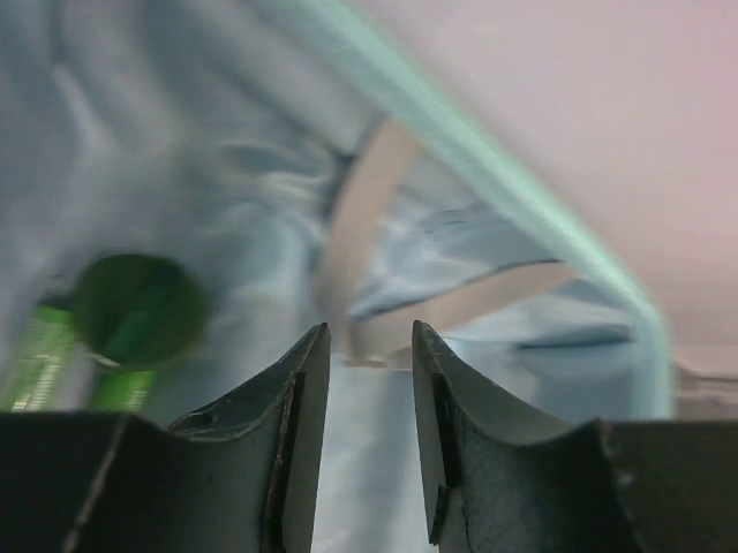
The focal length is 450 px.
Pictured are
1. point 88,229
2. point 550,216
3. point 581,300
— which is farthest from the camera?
point 581,300

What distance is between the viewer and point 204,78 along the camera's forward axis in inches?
6.54

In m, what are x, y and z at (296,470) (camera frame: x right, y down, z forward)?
(-0.015, 0.037, 0.086)

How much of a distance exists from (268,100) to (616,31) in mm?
156

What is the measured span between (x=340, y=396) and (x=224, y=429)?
189 millimetres

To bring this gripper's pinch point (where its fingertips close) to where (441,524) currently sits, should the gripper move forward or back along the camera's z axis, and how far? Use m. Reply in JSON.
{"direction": "back", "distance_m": 0.064}

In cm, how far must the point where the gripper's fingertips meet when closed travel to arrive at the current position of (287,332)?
7.8

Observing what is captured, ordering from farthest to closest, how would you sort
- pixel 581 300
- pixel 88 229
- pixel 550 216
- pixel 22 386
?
pixel 581 300 → pixel 550 216 → pixel 88 229 → pixel 22 386

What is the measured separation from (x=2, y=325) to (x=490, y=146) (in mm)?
192

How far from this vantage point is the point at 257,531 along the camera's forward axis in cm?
6.8

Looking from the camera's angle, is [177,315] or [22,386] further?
[177,315]

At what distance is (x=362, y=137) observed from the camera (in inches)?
7.10

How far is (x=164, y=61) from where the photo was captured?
161 millimetres

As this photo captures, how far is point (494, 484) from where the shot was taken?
2.03 inches

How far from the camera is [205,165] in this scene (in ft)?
0.636

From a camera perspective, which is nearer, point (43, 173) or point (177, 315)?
point (43, 173)

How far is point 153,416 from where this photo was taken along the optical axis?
0.182 meters

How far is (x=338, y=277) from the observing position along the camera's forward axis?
224 millimetres

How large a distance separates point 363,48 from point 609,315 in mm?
253

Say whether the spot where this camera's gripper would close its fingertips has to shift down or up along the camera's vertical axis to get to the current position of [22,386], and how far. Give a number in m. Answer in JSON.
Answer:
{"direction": "down", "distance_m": 0.020}

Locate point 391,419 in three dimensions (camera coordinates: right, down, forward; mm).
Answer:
(9, 84, 267)

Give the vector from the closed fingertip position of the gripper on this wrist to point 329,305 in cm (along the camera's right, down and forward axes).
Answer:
(-2.2, -0.5, 8.0)

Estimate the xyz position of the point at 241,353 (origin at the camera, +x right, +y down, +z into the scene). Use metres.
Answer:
(-0.059, 0.033, 0.200)

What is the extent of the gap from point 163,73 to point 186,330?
0.101 meters

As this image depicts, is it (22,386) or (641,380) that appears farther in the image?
(641,380)

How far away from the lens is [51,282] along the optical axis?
0.563 ft
